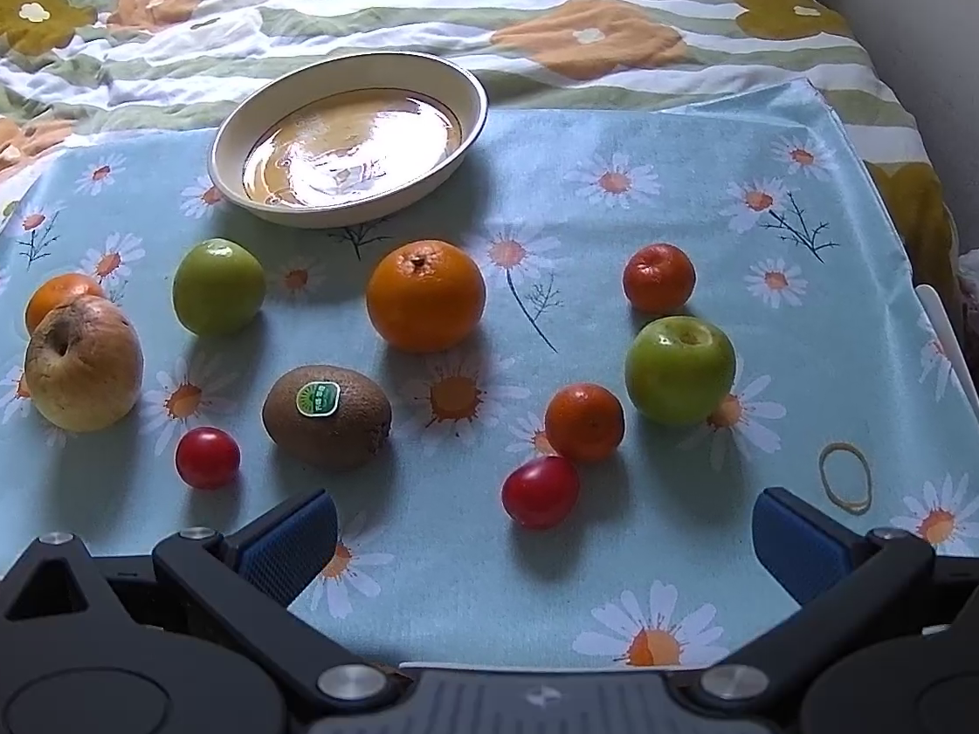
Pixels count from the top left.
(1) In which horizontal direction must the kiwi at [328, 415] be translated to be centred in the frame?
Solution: Right
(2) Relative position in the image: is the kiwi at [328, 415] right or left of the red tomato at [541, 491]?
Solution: Left
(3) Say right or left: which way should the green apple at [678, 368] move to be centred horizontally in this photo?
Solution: Left
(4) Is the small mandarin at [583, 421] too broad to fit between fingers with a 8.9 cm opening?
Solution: No
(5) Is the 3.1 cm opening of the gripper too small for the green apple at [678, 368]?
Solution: Yes
